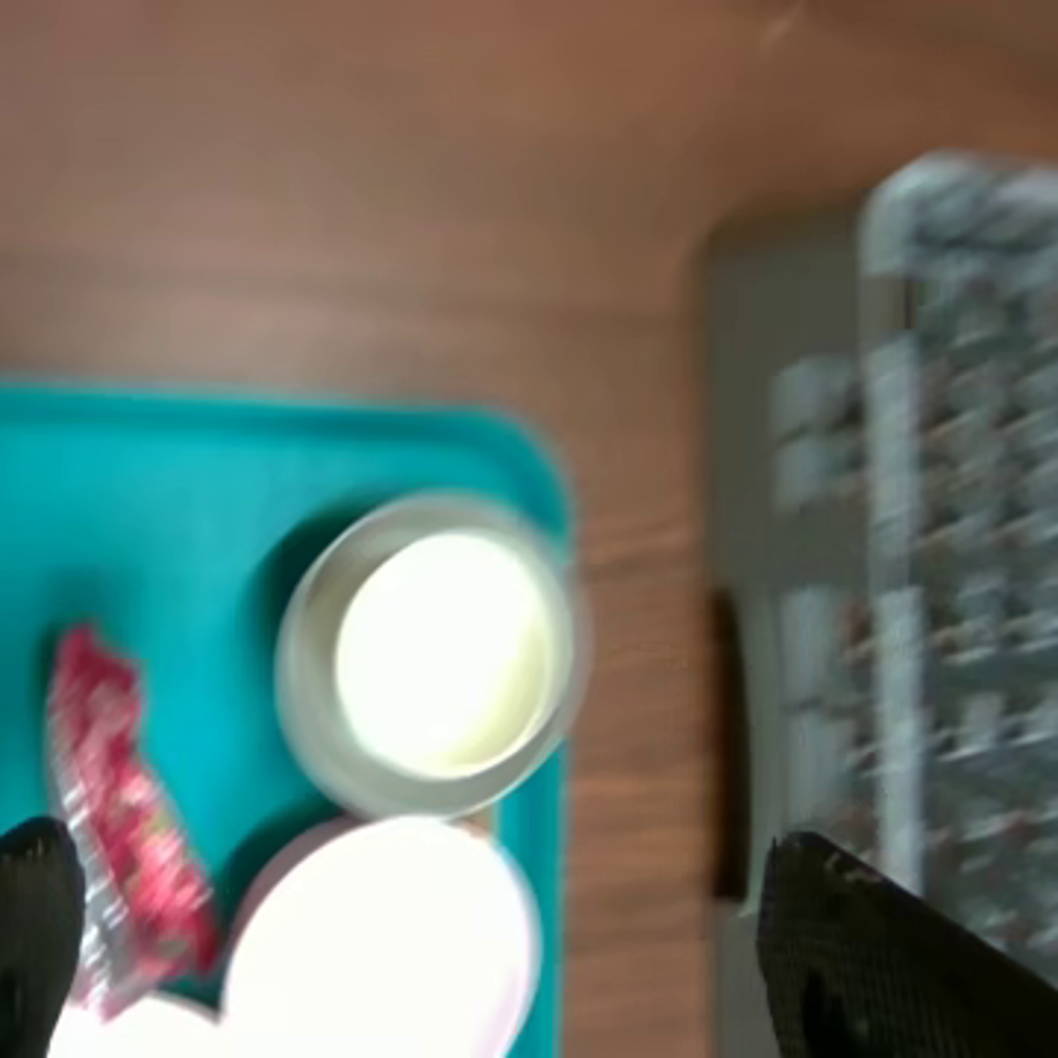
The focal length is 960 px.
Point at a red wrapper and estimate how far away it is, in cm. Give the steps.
Position in the image: (151, 938)
Edges: (113, 652), (148, 988)
Size in the image = sqrt((148 - 113)**2 + (988 - 652)**2) = 338 px
Real size ~ 12.2 cm
Distance from the camera = focal length * real size / size in the image = 960 * 12.2 / 338 = 34.7 cm
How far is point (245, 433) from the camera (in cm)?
36.7
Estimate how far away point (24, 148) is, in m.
0.34
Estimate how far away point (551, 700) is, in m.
0.32
